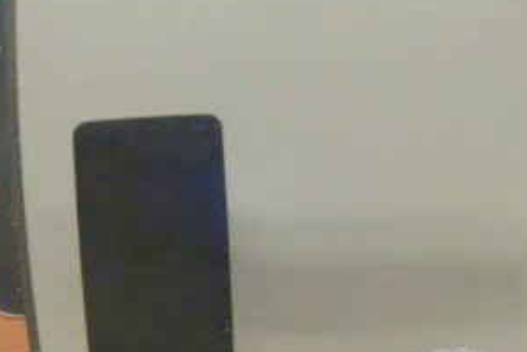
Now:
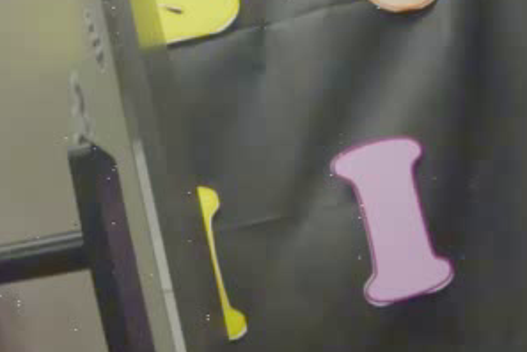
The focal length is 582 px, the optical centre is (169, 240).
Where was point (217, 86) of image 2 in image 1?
hidden
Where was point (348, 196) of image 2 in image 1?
out of view
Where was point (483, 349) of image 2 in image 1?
out of view
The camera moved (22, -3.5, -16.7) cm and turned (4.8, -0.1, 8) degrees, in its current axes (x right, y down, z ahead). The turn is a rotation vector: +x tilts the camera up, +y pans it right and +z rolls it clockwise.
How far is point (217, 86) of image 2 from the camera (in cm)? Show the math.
In image 1: hidden, so can't triangulate
Estimated depth ≈ 95.7 cm
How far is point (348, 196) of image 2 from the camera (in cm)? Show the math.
In image 1: out of view, so can't triangulate
Estimated depth ≈ 92.2 cm
